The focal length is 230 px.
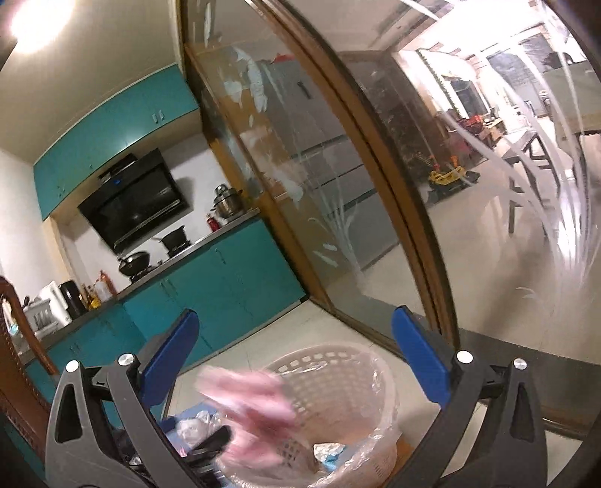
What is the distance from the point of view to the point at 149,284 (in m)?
1.40

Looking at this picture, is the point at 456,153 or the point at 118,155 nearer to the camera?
the point at 456,153

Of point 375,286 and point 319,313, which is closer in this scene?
point 375,286

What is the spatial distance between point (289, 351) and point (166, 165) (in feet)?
5.47

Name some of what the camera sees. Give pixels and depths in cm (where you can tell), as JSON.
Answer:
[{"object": "blurred pink wrapper", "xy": [251, 402]}, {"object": "white lattice basket", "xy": [338, 357], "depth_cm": 34.3}]

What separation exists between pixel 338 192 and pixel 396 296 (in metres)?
0.35

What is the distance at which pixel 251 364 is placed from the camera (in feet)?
4.16

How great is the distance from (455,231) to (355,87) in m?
0.32

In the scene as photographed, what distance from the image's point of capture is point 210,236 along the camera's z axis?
5.006ft

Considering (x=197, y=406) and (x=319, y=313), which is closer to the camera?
(x=197, y=406)

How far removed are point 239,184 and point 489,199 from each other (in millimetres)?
2003

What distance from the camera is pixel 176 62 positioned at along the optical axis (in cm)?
142.1

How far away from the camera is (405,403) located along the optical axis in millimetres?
526

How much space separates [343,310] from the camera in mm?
1205

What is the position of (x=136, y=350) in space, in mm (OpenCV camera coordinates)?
(-1108, 731, 1178)

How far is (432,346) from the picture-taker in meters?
0.07

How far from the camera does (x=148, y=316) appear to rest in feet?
4.56

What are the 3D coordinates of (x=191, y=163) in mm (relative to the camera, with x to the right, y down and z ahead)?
(-1028, -774, 1964)
